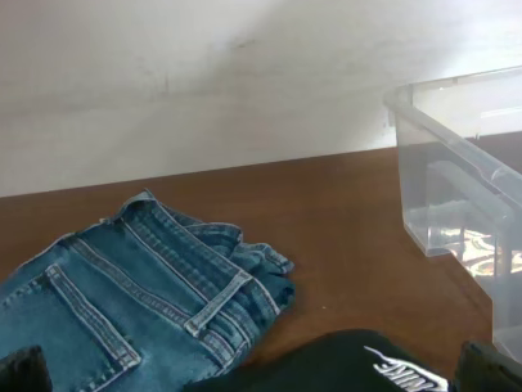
If someone crossed the white logo over to the gripper's opposite side, would it move right or left as seen by the camera?
=> left
Which side of the frame, left or right, holds the white logo?
=> right
